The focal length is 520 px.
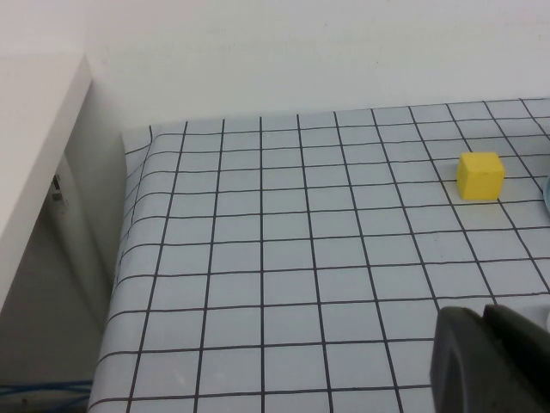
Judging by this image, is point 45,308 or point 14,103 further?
point 45,308

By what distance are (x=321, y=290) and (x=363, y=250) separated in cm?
6.7

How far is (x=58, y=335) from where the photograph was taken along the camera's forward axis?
1012 millimetres

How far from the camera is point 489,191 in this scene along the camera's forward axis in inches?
21.83

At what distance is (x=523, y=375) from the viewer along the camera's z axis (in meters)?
0.087

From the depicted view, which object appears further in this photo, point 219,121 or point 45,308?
point 45,308

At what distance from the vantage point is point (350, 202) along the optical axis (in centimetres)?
57.0

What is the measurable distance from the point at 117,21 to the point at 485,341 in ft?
2.089

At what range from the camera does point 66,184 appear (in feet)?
2.240

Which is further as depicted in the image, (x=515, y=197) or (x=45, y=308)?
(x=45, y=308)

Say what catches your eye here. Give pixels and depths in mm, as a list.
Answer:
- yellow block (480, 176): 543 mm

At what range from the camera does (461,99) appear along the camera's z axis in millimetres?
723

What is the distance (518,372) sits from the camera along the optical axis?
8.7 centimetres

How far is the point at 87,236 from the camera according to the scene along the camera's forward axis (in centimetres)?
75.4

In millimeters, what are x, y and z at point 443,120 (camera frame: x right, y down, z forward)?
(219, -120, 692)

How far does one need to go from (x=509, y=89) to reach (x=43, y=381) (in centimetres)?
104.5

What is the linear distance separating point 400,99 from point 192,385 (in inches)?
19.09

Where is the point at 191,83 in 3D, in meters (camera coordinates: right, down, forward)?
(-0.112, -0.168, 0.689)
